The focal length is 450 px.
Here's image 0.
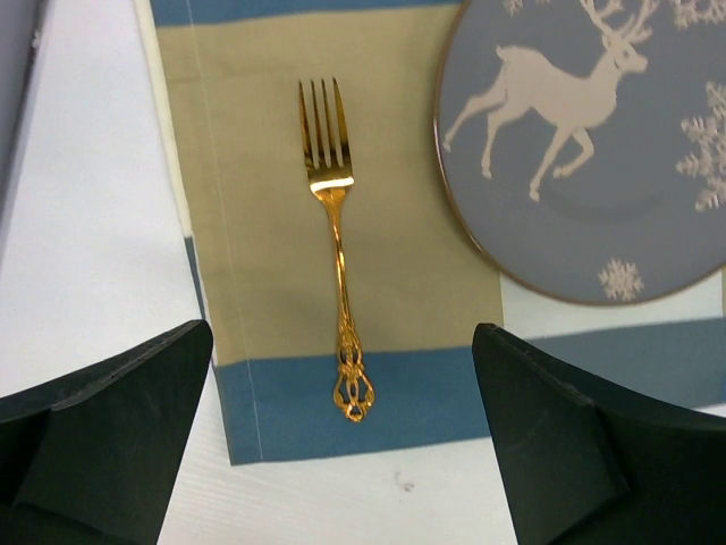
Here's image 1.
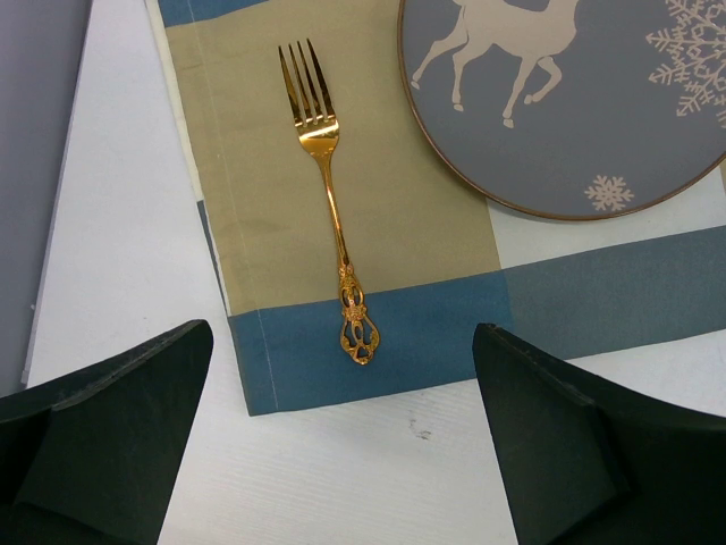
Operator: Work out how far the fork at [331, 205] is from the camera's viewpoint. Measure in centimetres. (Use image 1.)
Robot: 28.5 cm
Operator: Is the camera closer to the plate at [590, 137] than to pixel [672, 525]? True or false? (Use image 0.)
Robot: false
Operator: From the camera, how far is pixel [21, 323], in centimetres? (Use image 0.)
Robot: 27.2 cm
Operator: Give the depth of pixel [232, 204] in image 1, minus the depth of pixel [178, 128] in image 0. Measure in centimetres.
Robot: 4.4 cm
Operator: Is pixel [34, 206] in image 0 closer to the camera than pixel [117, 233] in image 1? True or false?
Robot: true
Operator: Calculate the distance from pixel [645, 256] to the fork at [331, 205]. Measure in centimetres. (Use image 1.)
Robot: 19.7 cm
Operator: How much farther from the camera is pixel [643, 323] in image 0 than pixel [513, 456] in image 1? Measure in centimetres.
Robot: 16.2 cm
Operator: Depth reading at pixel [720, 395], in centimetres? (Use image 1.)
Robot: 27.6 cm
